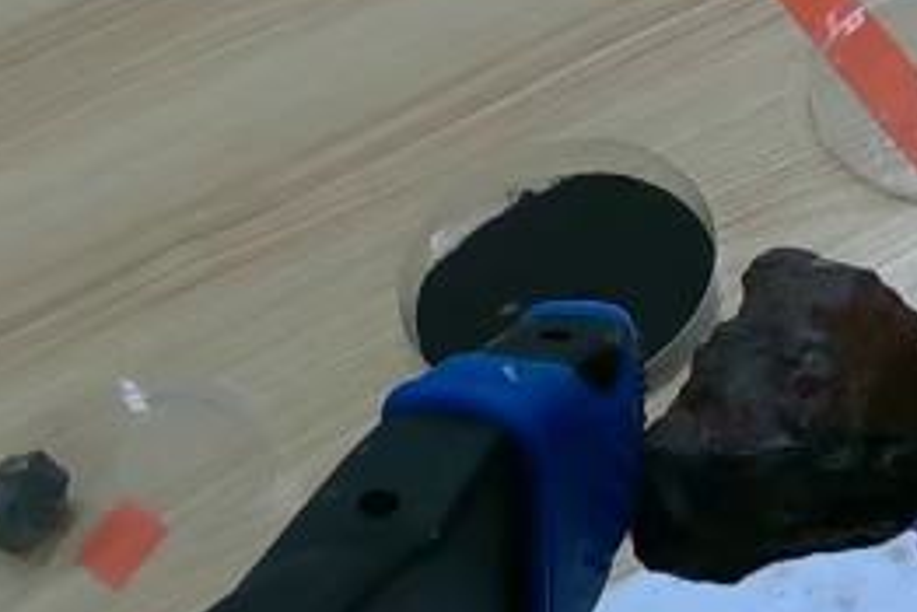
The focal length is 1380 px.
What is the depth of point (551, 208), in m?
0.399
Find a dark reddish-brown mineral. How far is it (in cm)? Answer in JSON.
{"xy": [792, 424], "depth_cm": 13.6}
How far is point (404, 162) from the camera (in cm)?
42.3
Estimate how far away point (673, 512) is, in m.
0.141
